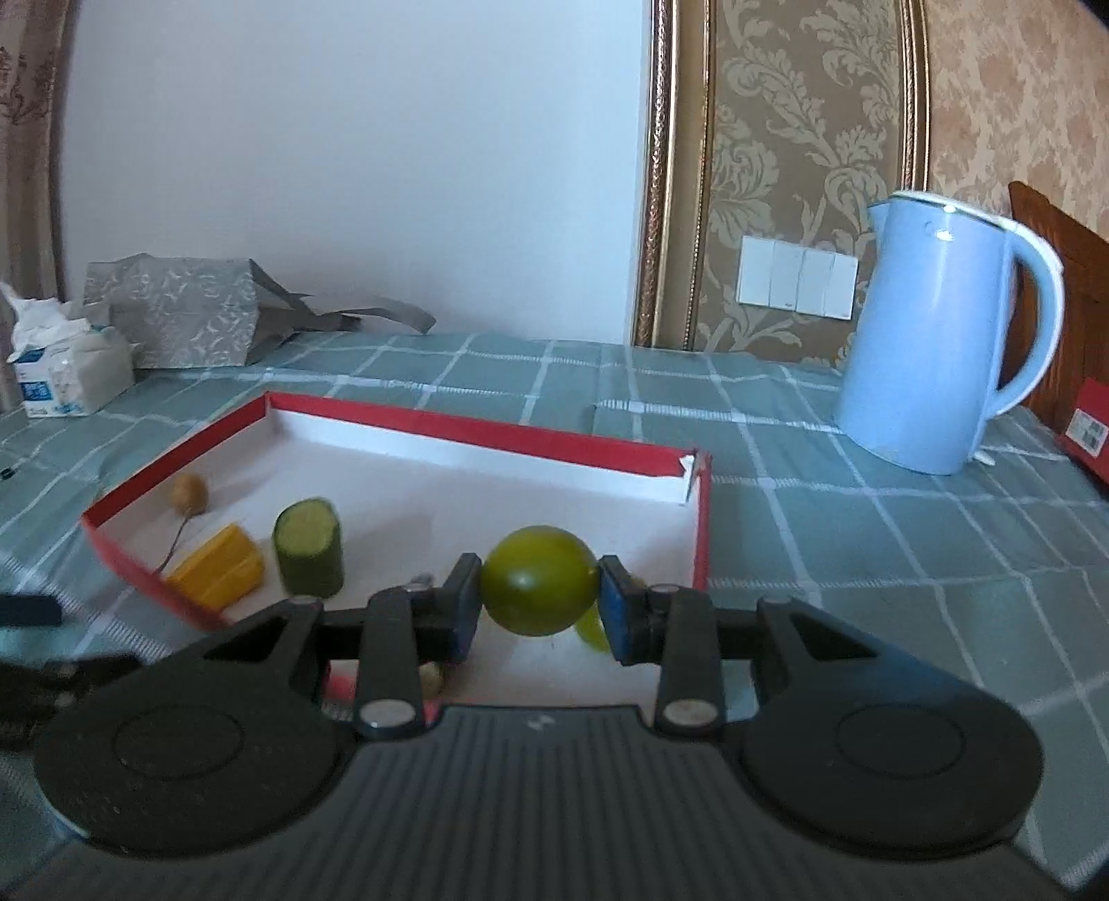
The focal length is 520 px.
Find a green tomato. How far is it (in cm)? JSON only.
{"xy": [539, 588], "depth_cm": 12.7}
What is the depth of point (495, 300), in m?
0.748
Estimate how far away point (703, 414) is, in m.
0.434
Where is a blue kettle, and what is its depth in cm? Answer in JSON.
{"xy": [943, 347], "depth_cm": 32.6}
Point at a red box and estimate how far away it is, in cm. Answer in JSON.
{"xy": [479, 432], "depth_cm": 32.4}
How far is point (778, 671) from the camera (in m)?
0.067
